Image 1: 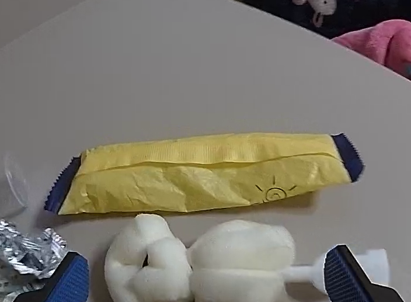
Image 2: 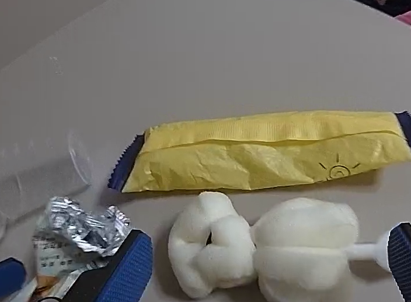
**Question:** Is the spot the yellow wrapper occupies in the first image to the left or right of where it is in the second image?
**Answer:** left

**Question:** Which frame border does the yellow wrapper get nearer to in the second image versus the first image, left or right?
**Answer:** right

